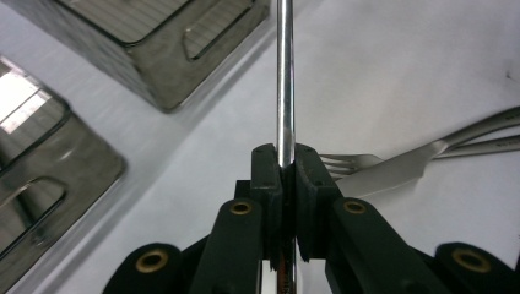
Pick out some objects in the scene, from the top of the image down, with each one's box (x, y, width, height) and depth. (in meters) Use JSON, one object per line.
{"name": "silver table knife", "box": [336, 107, 184, 90], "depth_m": 0.189}
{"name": "silver fork", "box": [320, 135, 200, 46], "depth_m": 0.202}

